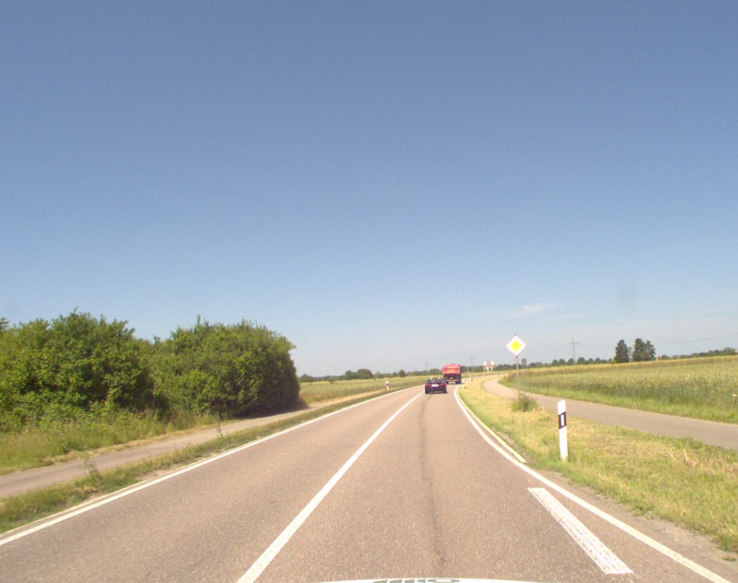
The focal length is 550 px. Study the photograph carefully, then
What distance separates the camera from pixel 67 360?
23387mm

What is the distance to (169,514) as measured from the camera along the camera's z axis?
6200 millimetres

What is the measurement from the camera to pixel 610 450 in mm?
10421

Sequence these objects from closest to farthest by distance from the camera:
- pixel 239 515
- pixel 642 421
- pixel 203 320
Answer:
pixel 239 515 → pixel 642 421 → pixel 203 320

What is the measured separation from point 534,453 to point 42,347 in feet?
70.4

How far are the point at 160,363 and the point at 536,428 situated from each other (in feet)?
76.5

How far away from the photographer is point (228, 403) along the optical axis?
105 ft

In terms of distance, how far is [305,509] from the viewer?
618 centimetres

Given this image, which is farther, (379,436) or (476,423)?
(476,423)

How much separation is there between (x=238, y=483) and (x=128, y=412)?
715 inches

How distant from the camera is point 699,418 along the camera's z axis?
48.9 feet

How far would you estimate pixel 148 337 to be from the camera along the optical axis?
136 feet

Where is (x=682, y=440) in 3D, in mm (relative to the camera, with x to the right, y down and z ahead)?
(6183, 2856, 10041)

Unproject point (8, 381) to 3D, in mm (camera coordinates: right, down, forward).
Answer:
(-13892, 3540, 21994)

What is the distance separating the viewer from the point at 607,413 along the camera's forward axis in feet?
59.5

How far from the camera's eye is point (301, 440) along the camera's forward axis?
44.4 ft

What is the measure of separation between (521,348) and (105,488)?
1605 cm

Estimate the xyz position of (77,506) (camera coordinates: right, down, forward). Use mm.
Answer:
(-3747, 2750, 7025)

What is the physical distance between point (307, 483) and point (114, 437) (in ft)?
51.0

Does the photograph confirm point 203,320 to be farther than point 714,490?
Yes

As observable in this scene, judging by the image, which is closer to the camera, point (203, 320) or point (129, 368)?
point (129, 368)

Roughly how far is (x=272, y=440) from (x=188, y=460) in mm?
3207

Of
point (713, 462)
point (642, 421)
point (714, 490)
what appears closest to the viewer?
point (714, 490)
